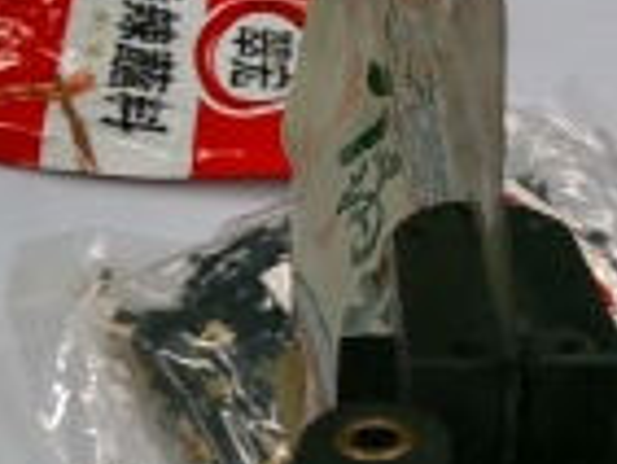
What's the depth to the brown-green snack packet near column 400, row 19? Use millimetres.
approximately 120 millimetres
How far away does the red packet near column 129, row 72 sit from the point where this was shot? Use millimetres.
approximately 414 millimetres
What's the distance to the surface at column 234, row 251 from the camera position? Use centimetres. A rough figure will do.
approximately 34 centimetres
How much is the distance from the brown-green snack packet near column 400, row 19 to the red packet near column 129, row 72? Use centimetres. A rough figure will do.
approximately 31 centimetres
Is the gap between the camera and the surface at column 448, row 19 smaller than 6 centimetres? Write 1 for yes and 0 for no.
0
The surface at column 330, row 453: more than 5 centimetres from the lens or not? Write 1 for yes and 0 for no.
1
